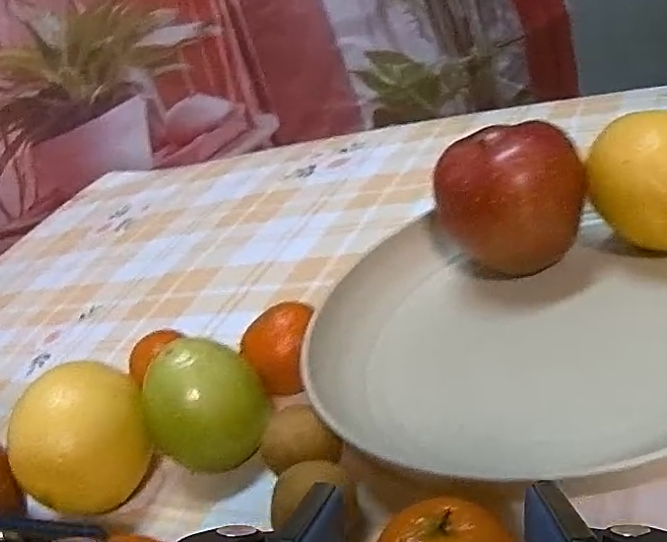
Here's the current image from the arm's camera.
Input: Estimate the distance from the camera to point (583, 104).
Output: 47.0 centimetres
Input: Judging by depth only, is point (227, 457) nearer to the viewer than point (444, 295)? (yes/no)
Output: yes
Input: Which one's further back, point (196, 353) or point (243, 124)?
Output: point (243, 124)
